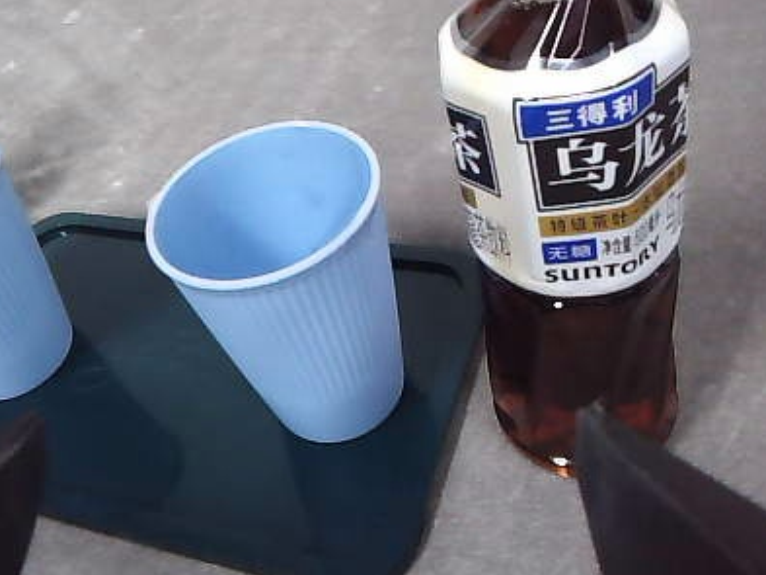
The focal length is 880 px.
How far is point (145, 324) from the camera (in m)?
0.418
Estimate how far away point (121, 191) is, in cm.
50.2
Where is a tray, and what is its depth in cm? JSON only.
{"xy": [170, 457], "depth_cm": 35.9}
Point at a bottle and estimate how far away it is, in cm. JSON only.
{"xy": [564, 61], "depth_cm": 20.4}
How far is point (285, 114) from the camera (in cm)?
51.7
